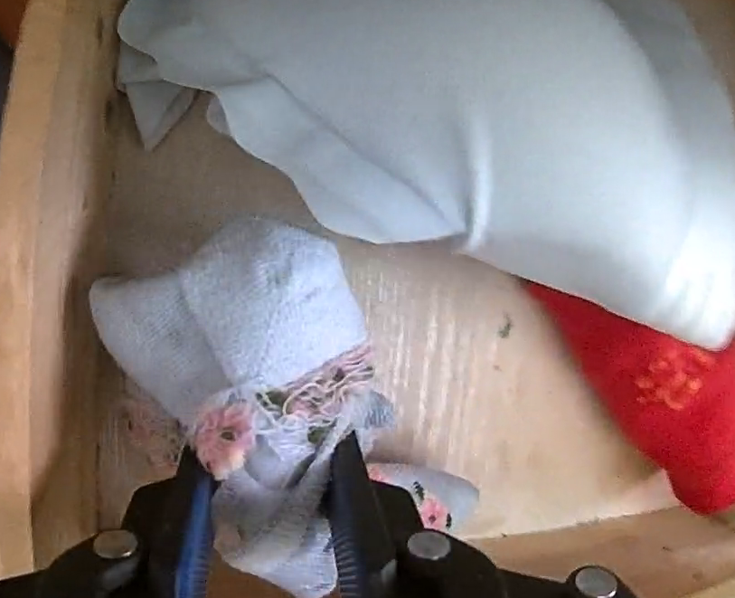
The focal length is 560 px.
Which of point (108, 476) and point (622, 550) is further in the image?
point (622, 550)

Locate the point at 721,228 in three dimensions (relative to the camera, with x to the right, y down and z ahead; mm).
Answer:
(84, -15, 110)

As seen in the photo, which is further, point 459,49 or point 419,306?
point 419,306

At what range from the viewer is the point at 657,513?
20.2 cm

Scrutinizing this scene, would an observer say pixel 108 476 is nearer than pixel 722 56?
Yes

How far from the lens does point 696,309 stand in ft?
0.363

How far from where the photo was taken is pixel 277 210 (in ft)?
0.508

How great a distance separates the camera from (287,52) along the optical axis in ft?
0.299

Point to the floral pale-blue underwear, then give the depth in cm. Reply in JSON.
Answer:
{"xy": [251, 334], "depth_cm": 9.4}

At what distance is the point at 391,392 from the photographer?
0.553 feet

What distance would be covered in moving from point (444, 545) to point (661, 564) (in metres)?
0.139

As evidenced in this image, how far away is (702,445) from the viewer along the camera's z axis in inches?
5.97

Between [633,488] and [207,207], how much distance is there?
19.2 cm

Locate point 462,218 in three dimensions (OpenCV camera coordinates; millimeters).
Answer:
(17, -14, 98)

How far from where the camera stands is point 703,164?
110 mm

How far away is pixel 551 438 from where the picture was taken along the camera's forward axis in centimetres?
18.6

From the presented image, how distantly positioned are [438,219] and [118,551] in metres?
0.076

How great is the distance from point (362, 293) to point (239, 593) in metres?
0.094
